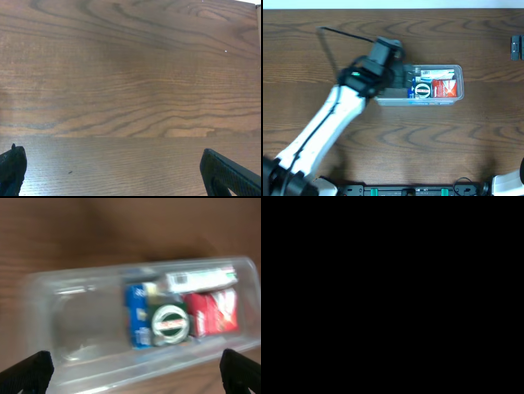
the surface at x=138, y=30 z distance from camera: 394 mm
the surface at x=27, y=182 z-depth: 289 mm
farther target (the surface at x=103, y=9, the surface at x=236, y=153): the surface at x=236, y=153
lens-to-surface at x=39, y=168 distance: 298 mm
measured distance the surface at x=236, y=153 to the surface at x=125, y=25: 386 mm
